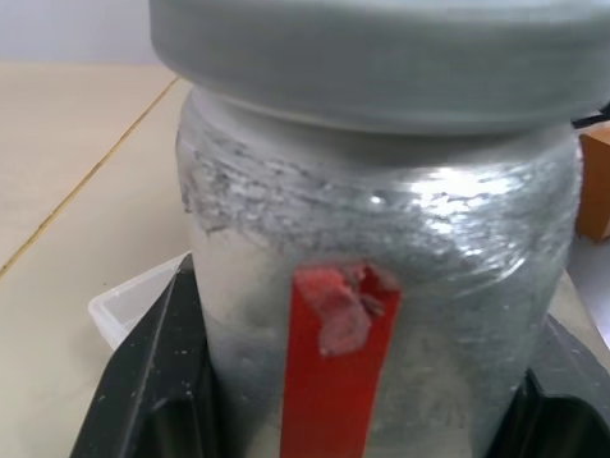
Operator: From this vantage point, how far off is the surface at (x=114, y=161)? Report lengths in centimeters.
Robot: 42.1 centimeters.
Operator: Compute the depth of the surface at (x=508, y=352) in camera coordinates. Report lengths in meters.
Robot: 0.058 meters.
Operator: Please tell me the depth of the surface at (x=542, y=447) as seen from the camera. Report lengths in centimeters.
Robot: 6.5 centimeters.
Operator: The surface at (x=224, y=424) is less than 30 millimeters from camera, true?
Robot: No.
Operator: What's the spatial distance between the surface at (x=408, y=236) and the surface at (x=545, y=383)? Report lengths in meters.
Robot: 0.028 meters.
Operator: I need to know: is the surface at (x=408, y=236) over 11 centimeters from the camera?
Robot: No.
